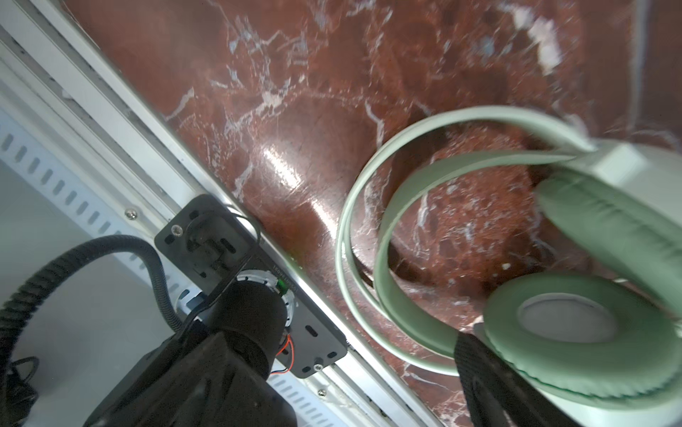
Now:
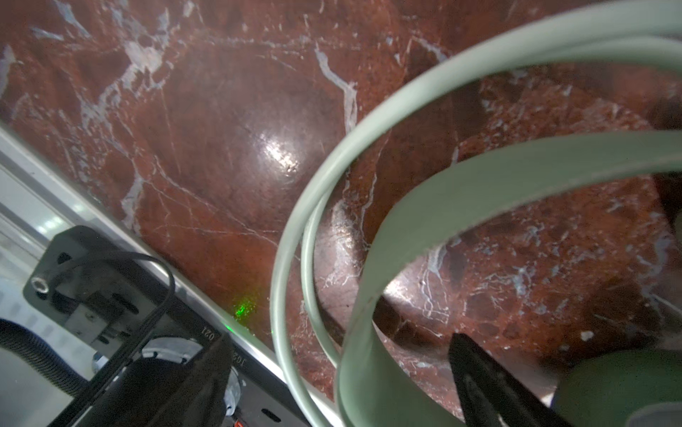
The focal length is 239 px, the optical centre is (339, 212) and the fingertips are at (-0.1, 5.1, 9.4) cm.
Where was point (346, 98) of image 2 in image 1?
[378, 127]
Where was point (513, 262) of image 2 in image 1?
[464, 220]
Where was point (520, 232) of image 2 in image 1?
[466, 202]
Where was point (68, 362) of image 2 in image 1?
[168, 291]
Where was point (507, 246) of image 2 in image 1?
[460, 210]
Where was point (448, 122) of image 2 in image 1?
[429, 141]
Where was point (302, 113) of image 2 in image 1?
[354, 134]
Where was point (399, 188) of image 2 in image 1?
[403, 175]
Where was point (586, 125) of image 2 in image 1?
[495, 146]
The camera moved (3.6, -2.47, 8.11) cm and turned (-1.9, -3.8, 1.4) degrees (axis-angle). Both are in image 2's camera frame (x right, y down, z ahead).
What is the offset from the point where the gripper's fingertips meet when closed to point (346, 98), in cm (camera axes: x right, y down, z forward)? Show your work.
In image 1: (378, 127)
Lens distortion: small
Without the rotation = (378, 127) rotated by (1.9, 3.8, -1.4) degrees = (393, 116)
Shift in x = 393 - 346 = 47 px
Pixels from centre = 393 - 339 = 54 px
Depth = (focal length * move right - pixels from centre * move ahead) / shift = (239 * 3.6 - 54 * 8.11) / 47 = (860.4 - 437.94) / 47 = 422.46 / 47 = 9.0 cm
Right of the camera: about 0.3 cm
Down from the camera: about -4.0 cm
From the fingertips = (right, down, depth) - fingertips = (0.3, -4.0, 9.0) - (-0.1, 5.1, 9.4) = (0.4, -9.1, -0.4) cm
Between the fingers? no
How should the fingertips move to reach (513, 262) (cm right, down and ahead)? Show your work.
In image 1: (464, 220)
Lens distortion: small
Without the rotation = (464, 220) rotated by (1.9, 3.8, -1.4) degrees = (485, 209)
Shift in y = 209 - 262 = -53 px
Pixels from centre = 209 - 212 = -3 px
Depth = (focal length * move down - pixels from centre * move ahead) / shift = (239 * (-2.47) - (-3) * 8.11) / (-53) = (-590.33 - (-24.33)) / (-53) = -566 / (-53) = 10.7 cm
Right of the camera = (x - centre x) * depth / focal length = (513 - 339) * 10.7 / 239 = 7.8 cm
Down from the camera = (y - centre y) * depth / focal length = (262 - 212) * 10.7 / 239 = 2.2 cm
From the fingertips = (right, down, depth) - fingertips = (7.8, 2.2, 10.7) - (-0.1, 5.1, 9.4) = (7.9, -2.9, 1.3) cm
Between the fingers? no
